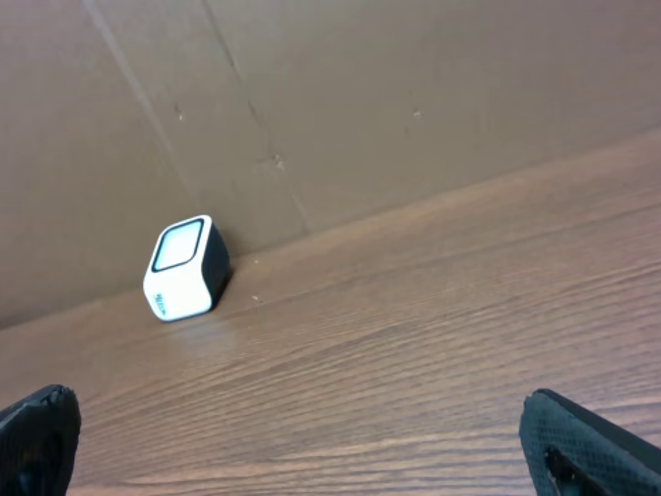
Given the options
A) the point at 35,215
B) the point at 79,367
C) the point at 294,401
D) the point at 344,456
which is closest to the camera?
the point at 344,456

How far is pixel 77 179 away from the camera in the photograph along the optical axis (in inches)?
26.37

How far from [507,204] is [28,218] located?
2.412ft

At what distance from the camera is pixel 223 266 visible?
62.2 cm

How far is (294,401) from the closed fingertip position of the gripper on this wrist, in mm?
289

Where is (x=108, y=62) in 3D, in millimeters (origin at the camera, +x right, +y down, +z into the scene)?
(-295, -246, 574)

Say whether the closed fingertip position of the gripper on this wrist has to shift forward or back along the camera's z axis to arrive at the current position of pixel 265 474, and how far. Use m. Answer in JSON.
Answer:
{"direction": "forward", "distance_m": 0.220}

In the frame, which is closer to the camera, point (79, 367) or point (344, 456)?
point (344, 456)

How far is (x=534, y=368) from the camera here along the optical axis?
1.018 feet

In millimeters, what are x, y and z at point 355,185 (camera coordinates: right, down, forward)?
(35, -87, 620)

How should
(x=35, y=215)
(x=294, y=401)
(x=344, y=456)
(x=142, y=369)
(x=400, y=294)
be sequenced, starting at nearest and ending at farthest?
(x=344, y=456)
(x=294, y=401)
(x=400, y=294)
(x=142, y=369)
(x=35, y=215)

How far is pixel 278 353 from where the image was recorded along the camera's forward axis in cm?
43.2

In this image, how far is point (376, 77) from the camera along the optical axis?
1.797 feet

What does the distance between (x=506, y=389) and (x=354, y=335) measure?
0.147 metres

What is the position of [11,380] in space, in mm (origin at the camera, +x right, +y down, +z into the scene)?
(-448, 187, 602)

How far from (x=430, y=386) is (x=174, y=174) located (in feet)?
1.588

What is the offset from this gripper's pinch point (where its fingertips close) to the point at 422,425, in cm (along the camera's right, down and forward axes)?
(6.6, 8.5, 20.9)

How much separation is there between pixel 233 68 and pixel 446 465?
500 millimetres

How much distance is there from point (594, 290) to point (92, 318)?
0.678 meters

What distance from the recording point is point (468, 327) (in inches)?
14.56

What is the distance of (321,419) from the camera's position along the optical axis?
0.340 meters

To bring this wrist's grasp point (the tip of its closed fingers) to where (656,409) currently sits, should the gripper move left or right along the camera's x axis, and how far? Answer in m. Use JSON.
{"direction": "right", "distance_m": 0.187}

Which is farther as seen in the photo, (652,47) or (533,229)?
(652,47)

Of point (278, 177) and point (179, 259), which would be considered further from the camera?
point (278, 177)

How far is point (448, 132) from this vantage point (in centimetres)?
57.1

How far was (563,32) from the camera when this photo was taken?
50.4cm

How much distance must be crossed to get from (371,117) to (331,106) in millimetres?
53
